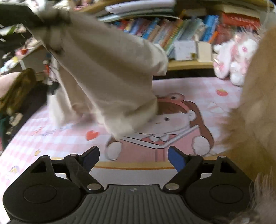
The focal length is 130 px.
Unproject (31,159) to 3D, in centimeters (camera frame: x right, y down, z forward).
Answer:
(-28.0, 12.5, 25.2)

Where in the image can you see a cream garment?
[105,72]

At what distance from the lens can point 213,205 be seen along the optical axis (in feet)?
0.12

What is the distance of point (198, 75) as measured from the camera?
438 mm

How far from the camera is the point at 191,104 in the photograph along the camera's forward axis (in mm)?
307

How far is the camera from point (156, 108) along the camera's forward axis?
30.9 cm

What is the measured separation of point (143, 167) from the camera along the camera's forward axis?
0.664 ft

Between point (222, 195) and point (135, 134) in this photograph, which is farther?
point (135, 134)

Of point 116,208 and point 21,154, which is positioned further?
point 21,154

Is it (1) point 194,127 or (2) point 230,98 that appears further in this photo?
(2) point 230,98

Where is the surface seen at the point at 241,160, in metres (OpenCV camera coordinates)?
(0.165, 0.074, 0.152)

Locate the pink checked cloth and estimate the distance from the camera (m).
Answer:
[65, 132], 0.316 m

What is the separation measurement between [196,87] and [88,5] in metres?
0.47

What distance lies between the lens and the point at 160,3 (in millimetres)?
292

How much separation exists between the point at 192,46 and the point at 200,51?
0.04 metres

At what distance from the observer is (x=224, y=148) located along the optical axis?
7.44 inches

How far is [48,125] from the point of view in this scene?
373mm

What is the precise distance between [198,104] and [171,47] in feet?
0.91

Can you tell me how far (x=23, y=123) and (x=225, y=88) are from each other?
2.603 feet
